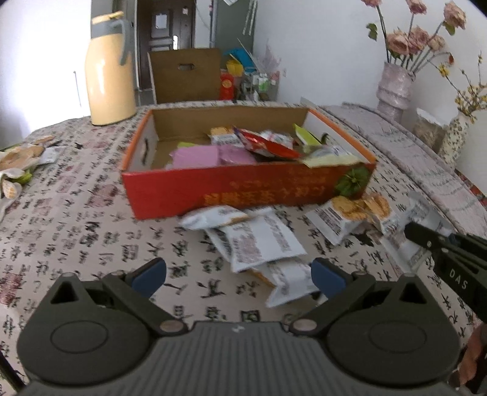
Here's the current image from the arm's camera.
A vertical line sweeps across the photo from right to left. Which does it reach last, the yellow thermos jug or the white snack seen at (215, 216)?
The yellow thermos jug.
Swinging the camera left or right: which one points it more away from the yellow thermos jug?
Right.
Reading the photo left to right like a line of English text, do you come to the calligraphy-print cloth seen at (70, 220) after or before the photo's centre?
Before.
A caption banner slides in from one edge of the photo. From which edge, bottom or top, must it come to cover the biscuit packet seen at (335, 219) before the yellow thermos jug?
Bottom.
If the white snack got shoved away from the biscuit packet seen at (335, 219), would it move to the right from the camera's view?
No.
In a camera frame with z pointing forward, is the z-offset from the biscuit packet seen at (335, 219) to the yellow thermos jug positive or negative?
Positive.
